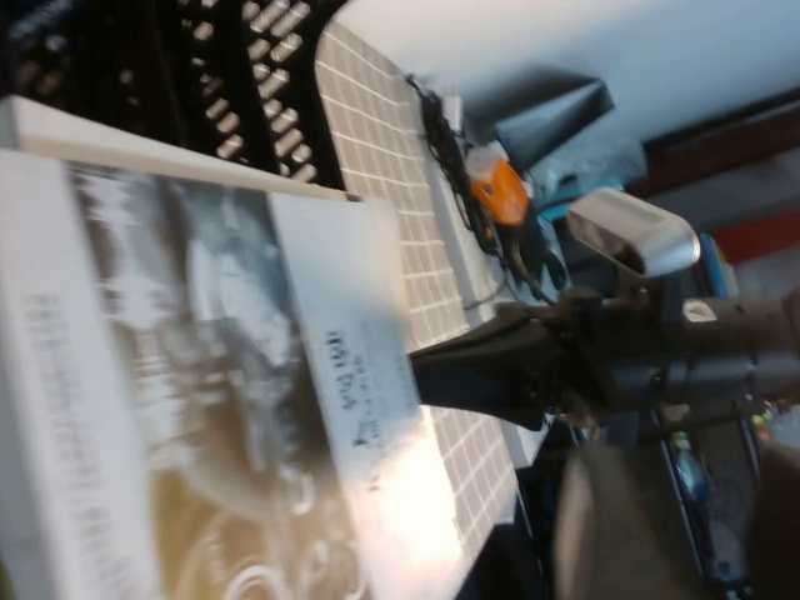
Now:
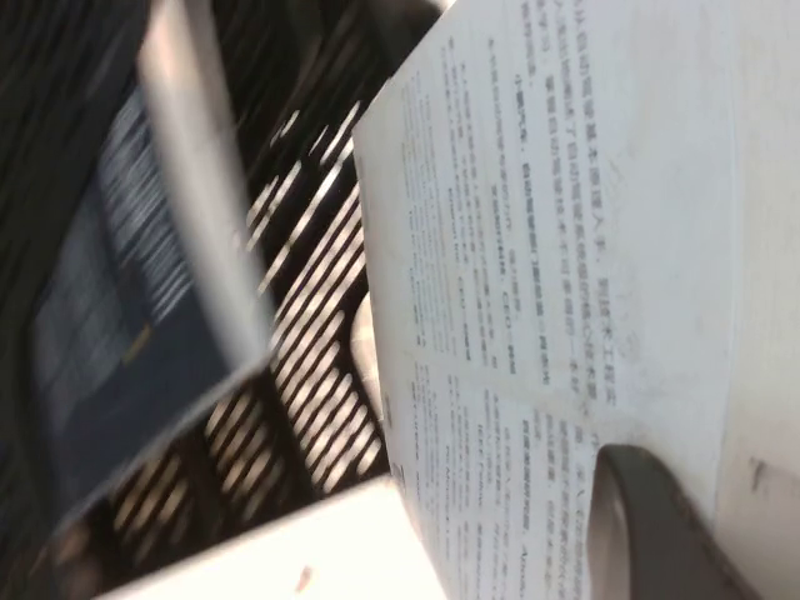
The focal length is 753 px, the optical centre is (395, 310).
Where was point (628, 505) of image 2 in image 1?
on the gripper
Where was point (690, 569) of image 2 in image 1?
on the gripper
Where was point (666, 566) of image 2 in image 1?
on the gripper
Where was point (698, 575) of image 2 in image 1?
on the gripper
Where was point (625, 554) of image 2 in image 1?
on the gripper
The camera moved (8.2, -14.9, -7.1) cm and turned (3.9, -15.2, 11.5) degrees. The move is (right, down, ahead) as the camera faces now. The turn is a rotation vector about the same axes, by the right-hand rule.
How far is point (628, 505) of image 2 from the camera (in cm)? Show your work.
In image 1: it moves with the camera, so can't triangulate
Depth by eye ≈ 9.1 cm
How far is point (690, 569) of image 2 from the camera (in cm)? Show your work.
In image 1: it moves with the camera, so can't triangulate
Depth by eye ≈ 7.7 cm
